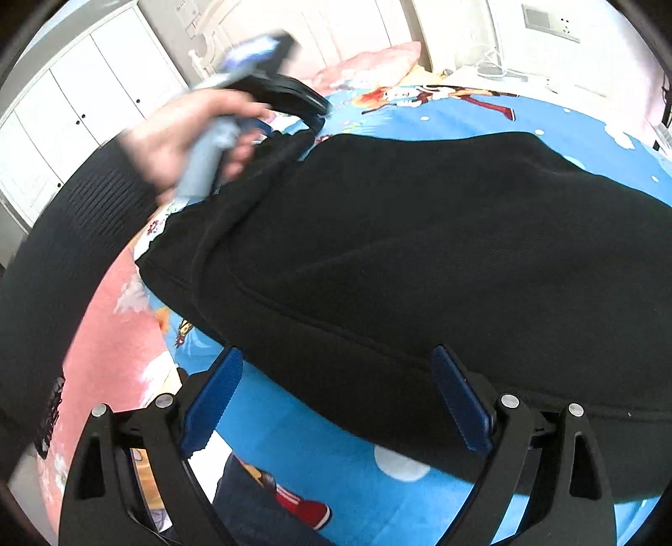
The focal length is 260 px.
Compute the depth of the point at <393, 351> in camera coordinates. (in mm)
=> The point at <393, 351> sits about 140 mm away.
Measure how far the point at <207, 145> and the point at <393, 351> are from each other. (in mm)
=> It comes to 203 mm.
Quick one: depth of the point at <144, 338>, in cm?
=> Maybe 29.7 cm.
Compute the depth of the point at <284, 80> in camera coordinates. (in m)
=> Somewhere near 0.186 m.
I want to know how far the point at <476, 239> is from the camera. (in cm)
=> Estimated at 15.6 cm.
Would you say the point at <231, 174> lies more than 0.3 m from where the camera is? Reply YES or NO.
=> NO
